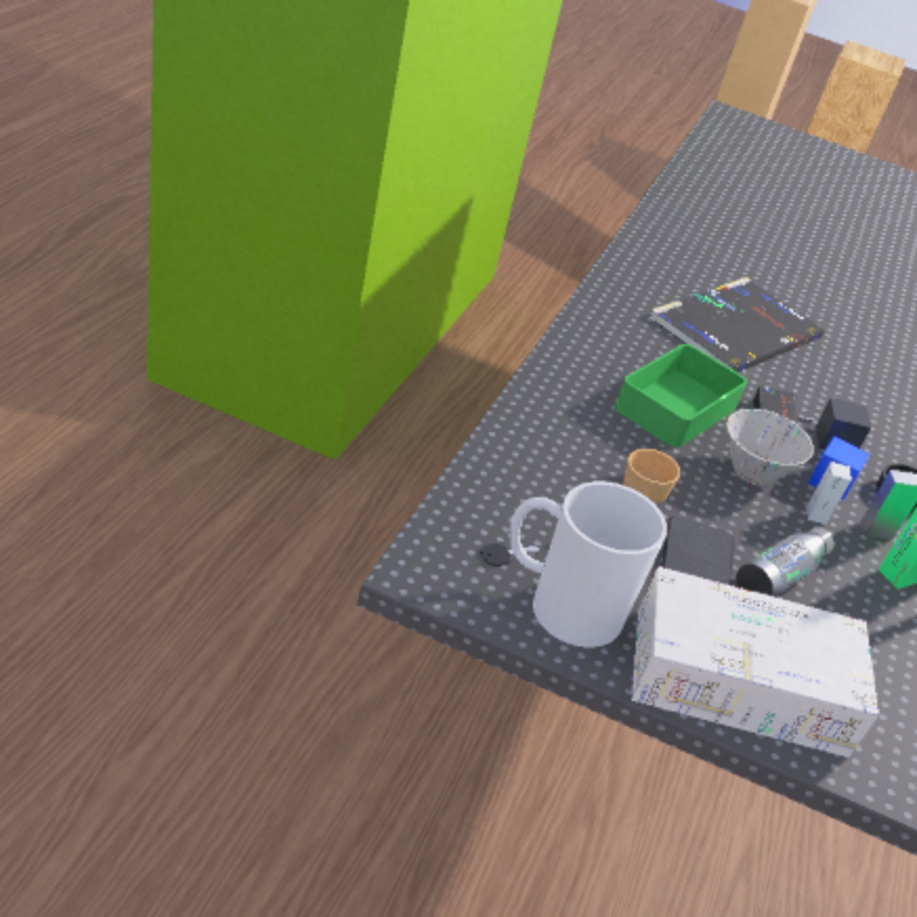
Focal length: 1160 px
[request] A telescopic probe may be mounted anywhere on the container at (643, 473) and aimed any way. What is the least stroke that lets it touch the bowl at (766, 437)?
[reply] 7.2 cm
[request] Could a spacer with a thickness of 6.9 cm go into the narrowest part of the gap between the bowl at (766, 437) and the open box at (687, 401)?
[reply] No
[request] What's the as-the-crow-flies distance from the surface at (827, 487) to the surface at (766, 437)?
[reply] 11.3 cm
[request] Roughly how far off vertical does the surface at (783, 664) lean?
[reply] 90 deg
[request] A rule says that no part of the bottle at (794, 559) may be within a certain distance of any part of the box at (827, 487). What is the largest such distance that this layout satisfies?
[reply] 5.1 cm
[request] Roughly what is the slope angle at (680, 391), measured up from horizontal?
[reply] 0 deg
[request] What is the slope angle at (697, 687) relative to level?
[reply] 90 deg
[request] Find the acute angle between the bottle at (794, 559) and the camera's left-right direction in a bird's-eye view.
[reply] 42 deg
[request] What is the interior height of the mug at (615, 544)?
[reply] 11.8 cm
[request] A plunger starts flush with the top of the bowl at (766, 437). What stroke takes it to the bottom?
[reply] 5.0 cm
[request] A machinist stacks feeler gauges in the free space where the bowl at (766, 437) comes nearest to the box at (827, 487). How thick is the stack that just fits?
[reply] 2.3 cm
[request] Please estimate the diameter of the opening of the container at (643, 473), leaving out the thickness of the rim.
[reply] 5.4 cm
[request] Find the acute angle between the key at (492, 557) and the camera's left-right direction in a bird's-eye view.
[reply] 22 deg
